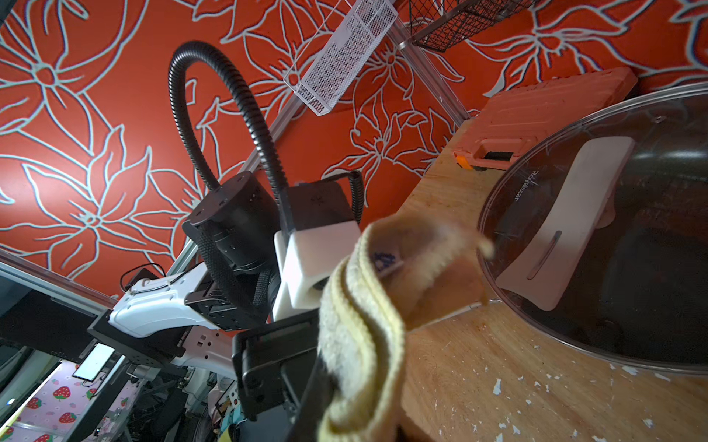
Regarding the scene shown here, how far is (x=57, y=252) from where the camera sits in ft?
2.010

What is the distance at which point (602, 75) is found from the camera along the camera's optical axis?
42.0 centimetres

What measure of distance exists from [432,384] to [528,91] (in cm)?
58.1

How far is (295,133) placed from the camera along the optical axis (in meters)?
0.695

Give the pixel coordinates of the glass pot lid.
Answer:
[613, 237]

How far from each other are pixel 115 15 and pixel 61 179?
37.1 cm

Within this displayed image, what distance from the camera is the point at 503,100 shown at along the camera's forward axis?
1.905 ft

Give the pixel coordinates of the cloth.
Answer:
[363,325]

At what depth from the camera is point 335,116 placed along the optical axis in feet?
2.338

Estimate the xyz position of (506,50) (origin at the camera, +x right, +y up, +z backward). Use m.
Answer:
(0.344, 0.329, -0.527)

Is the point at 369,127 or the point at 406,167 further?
the point at 406,167

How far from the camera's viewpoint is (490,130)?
0.559m

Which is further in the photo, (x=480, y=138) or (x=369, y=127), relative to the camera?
(x=369, y=127)

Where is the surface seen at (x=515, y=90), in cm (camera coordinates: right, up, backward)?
(39.1, 26.9, -56.9)

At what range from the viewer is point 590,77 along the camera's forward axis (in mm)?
434

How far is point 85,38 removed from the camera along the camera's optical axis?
20.91 inches

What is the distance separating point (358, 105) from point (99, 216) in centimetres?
72.9

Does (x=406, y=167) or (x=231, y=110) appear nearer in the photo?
(x=231, y=110)

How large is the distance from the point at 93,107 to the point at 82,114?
0.093 ft
